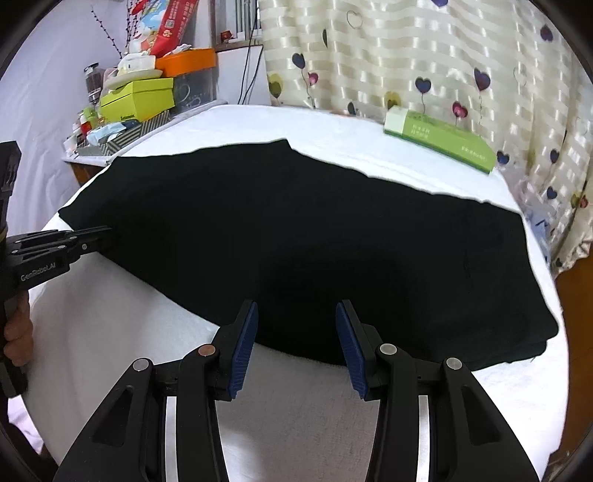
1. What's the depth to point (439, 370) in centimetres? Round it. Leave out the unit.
6
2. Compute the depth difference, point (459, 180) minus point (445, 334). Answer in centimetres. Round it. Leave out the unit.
16
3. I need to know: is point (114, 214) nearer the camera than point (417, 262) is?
No
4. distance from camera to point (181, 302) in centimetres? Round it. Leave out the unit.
14
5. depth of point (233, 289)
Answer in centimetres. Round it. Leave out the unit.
14
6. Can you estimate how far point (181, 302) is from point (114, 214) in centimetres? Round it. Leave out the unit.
16
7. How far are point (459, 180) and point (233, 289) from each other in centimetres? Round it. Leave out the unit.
35
